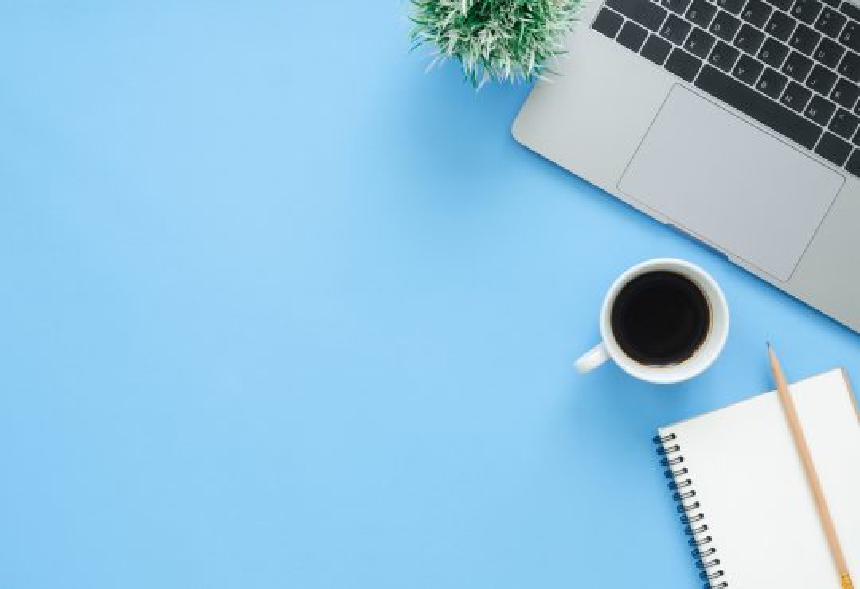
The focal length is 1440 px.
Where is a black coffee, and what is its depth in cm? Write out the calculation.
Pixel: (660, 319)
Edge pixels: (612, 325), (709, 311)
Size in the image = √((709 - 612)² + (325 - 311)²) = 98 px
Actual size ≈ 6.6 cm
Depth = focal length · actual size / size in the image = 1440 · 6.6 / 98 = 97.0 cm
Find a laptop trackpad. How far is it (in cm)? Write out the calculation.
Pixel: (730, 183)
Edge pixels: (645, 137), (814, 230)
Size in the image = √((814 - 645)² + (230 - 137)²) = 193 px
Actual size ≈ 13.2 cm
Depth = focal length · actual size / size in the image = 1440 · 13.2 / 193 = 98.5 cm
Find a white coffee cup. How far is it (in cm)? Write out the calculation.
Pixel: (663, 370)
Edge pixels: (577, 366), (725, 298)
Size in the image = √((725 - 577)² + (366 - 298)²) = 163 px
Actual size ≈ 10.8 cm
Depth = focal length · actual size / size in the image = 1440 · 10.8 / 163 = 95.4 cm
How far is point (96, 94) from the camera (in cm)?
105.0
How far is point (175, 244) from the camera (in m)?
1.05
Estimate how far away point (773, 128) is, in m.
0.98
